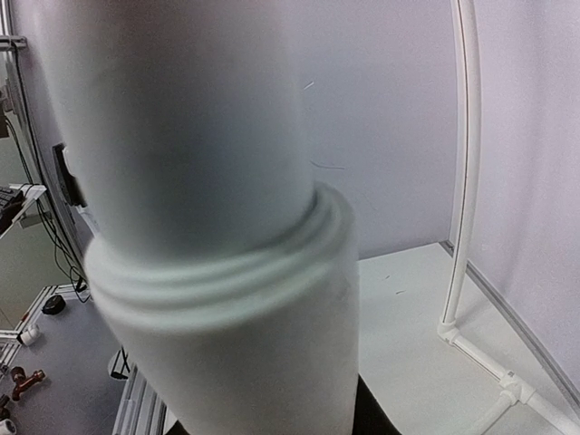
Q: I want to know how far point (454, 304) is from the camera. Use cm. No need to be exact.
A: 49
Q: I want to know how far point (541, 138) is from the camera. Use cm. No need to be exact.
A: 42
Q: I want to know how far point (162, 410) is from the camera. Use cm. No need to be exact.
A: 47
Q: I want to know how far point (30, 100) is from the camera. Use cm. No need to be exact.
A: 55
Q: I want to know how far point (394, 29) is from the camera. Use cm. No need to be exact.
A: 59
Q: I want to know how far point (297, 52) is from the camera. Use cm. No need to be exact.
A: 60
